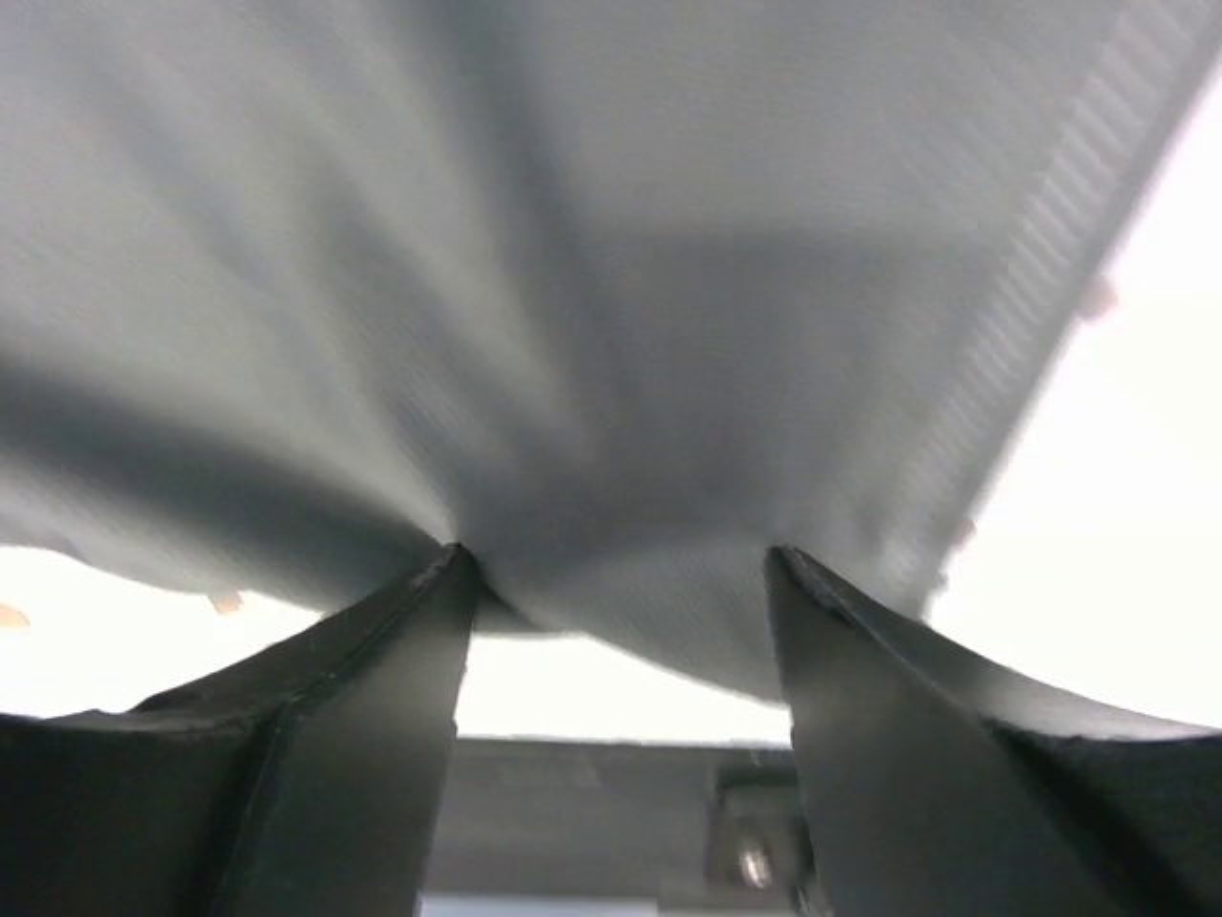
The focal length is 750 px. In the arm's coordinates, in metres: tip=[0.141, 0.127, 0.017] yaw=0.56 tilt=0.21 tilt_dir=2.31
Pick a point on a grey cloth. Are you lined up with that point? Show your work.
Grey cloth: pixel (621, 297)
Spot straight below the gripper: (619, 551)
Gap right in the picture ≈ 0.000 m
Gap up in the picture ≈ 0.053 m
Picture right, in the arm's axes = (cos(yaw), sin(yaw)) = (cos(0.56), sin(0.56)) = (0.847, 0.531)
Picture up, in the arm's axes = (-sin(yaw), cos(yaw)) = (-0.531, 0.847)
Move = gap right × picture right + gap up × picture up = 0.000 × (0.847, 0.531) + 0.053 × (-0.531, 0.847) = (-0.028, 0.045) m
New position = tip + move = (0.141, 0.127) + (-0.028, 0.045) = (0.113, 0.172) m
Distance to move = √((-0.028)² + 0.045²) = 0.053 m
Lined up (within 0.02 m)? 0.053 ≥ 0.02, so no
